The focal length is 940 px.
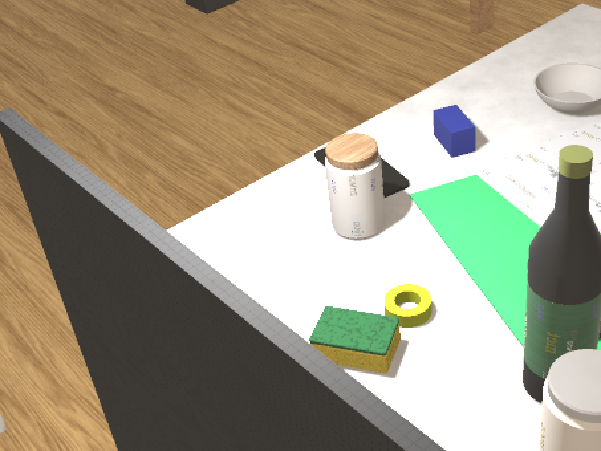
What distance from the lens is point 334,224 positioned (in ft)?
4.140

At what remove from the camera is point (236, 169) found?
270.1 cm

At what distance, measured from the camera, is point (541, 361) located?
962mm

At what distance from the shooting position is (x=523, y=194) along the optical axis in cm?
129.1

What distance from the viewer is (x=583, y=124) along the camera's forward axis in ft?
4.647

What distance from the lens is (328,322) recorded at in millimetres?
1090

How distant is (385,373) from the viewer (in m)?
1.062

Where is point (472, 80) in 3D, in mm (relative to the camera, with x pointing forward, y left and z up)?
(1555, -287, 242)

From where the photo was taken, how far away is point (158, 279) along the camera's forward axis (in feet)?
2.985

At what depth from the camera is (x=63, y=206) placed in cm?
105.3

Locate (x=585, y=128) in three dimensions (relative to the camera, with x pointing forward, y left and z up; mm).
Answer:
(1402, -431, 147)

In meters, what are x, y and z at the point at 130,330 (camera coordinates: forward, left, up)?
(1.078, 0.192, -0.119)
